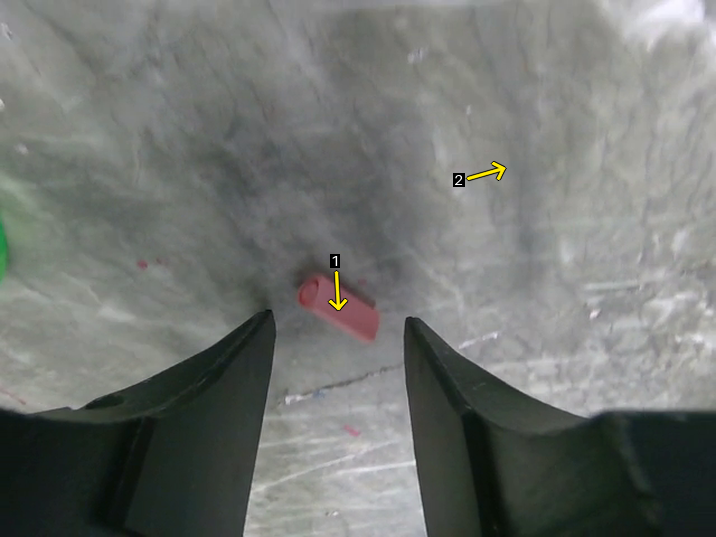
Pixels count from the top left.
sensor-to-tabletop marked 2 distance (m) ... 0.124
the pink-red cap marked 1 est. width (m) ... 0.012
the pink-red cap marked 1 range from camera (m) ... 0.144
